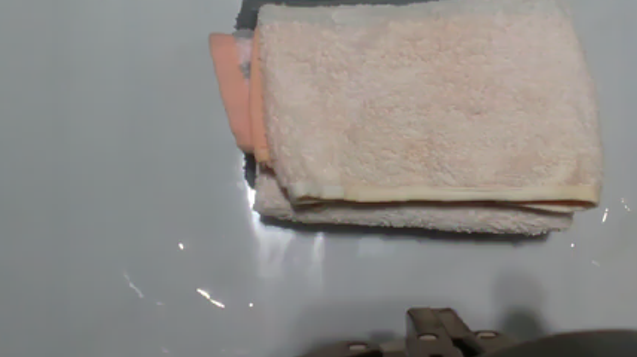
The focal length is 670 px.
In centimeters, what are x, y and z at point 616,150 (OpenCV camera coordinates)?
(18.1, -1.7, 40.9)

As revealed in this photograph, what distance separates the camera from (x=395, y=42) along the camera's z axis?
32.0 centimetres

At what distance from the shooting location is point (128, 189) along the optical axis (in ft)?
1.31

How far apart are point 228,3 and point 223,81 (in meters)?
0.10

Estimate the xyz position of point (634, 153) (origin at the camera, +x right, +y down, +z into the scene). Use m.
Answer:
(0.191, -0.015, 0.409)

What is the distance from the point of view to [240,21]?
35.1 centimetres

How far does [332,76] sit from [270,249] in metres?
0.13

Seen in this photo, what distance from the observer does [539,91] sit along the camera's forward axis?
31.4 centimetres

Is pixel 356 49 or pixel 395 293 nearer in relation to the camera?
pixel 356 49

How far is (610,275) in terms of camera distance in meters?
0.40

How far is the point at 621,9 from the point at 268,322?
0.939ft

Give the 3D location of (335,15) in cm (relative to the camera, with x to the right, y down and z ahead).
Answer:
(0.8, -8.0, 33.1)

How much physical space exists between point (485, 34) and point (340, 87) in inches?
2.89

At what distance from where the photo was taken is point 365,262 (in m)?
0.40

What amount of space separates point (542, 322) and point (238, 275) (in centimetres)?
18.2

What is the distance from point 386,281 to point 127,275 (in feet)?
0.50

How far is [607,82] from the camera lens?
411 millimetres

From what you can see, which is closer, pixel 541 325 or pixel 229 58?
pixel 229 58

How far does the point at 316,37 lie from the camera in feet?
1.06

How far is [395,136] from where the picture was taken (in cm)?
31.6

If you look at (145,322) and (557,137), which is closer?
(557,137)
